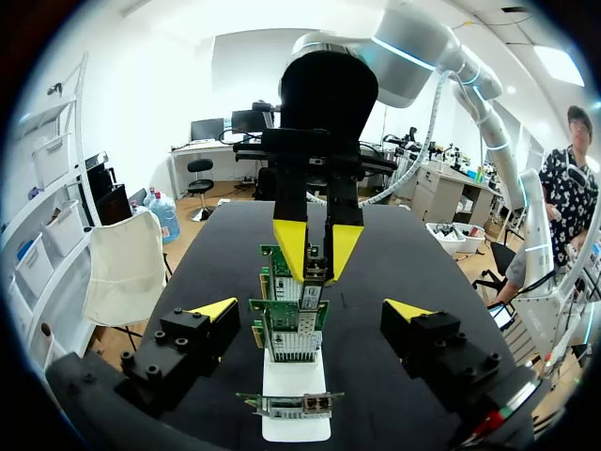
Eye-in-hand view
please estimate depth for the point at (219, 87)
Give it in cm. It's roughly 220.0 centimeters from the lens.
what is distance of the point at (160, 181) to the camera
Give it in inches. Roughly 77.9 inches.
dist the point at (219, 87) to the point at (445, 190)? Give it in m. About 3.300 meters.
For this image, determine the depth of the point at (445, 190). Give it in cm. Roughly 158.8 centimeters.
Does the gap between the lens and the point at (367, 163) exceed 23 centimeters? no
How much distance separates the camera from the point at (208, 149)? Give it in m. Approximately 2.110 meters.
